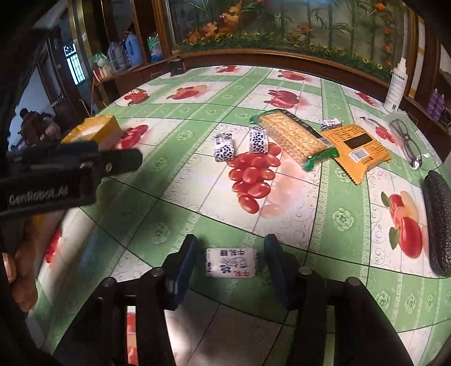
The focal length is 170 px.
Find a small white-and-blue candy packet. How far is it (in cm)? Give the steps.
Location: (231, 263)
Opposite edges: (205, 262), (257, 262)
Apparent size = 257 - 205 = 52 px
Physical size ≈ 3.3 cm
Depth = focal length × physical size / apparent size = 170 × 3.3 / 52 = 10.8 cm
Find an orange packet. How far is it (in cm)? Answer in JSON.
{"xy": [358, 148], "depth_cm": 15.9}
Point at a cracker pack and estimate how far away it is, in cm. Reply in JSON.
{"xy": [293, 136], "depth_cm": 16.9}
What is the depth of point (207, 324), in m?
0.093
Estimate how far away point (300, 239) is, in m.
0.125
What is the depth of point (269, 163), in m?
0.174
